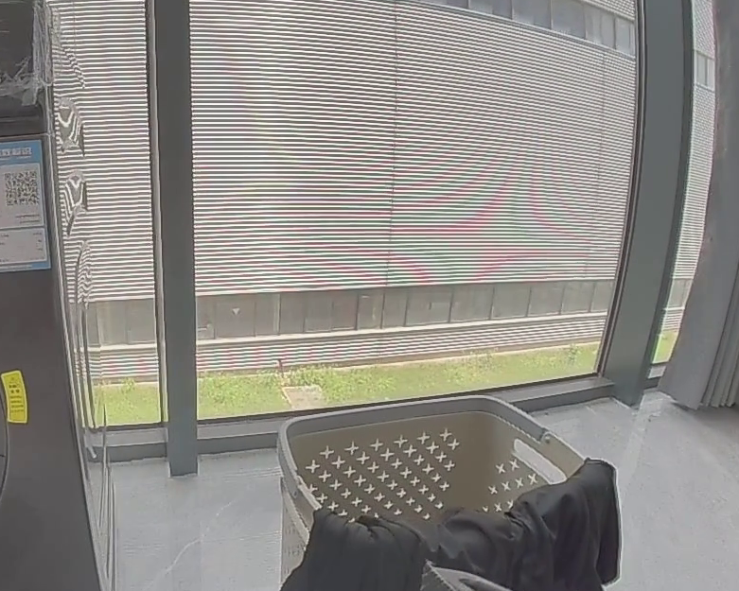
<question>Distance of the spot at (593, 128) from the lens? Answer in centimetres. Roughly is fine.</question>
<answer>149 centimetres</answer>
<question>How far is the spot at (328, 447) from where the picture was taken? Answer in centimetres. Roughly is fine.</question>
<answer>68 centimetres</answer>
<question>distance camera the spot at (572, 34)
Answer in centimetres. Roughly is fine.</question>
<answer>137 centimetres</answer>
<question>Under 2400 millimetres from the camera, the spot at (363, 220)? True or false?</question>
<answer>true</answer>
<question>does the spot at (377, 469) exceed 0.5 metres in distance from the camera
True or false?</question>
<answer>true</answer>
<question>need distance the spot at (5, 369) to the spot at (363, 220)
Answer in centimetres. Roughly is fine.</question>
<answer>95 centimetres</answer>
